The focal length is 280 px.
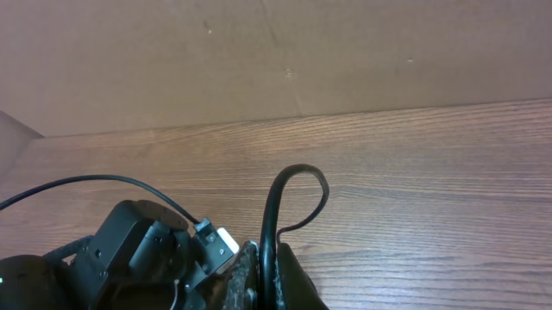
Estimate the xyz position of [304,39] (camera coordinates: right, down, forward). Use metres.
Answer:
(0.046, -0.174, 0.423)

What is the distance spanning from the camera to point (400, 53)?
41.6 centimetres

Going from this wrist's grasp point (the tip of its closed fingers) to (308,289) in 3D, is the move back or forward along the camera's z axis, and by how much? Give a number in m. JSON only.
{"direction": "back", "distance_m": 0.032}

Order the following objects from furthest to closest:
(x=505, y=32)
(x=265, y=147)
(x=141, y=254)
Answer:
(x=265, y=147)
(x=505, y=32)
(x=141, y=254)

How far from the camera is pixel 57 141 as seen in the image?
0.83m

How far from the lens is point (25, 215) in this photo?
0.69 m

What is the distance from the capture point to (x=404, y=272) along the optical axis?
375mm

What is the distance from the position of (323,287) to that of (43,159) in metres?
0.85

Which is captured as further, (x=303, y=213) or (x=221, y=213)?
(x=221, y=213)

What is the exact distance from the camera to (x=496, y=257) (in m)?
0.35

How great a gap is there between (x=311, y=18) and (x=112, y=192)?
0.56 m

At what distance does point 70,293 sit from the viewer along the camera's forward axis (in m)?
0.22

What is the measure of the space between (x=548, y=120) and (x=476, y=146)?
0.352ft

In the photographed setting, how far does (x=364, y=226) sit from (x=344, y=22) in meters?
0.30

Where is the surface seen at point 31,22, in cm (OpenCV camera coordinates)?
(-41.7, -22.6, 47.8)

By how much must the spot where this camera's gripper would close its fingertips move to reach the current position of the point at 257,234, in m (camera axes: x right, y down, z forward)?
(-0.027, 0.101, 0.376)

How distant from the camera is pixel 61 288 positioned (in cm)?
21.6

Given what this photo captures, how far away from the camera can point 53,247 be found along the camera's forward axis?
603mm

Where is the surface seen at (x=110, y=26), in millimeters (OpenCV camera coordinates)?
(-269, -211, 458)

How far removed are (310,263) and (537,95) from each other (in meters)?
0.44

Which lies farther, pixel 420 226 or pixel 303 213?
pixel 303 213

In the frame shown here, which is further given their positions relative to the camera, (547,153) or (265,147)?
(265,147)

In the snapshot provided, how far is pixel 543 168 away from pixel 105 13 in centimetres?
68.9

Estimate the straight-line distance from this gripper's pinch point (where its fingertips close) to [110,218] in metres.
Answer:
0.20

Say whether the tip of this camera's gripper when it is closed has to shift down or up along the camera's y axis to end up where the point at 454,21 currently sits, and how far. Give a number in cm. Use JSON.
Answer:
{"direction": "up", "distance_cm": 20.8}

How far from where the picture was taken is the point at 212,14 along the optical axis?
411mm

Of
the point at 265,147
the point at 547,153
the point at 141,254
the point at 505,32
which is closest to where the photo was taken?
the point at 141,254
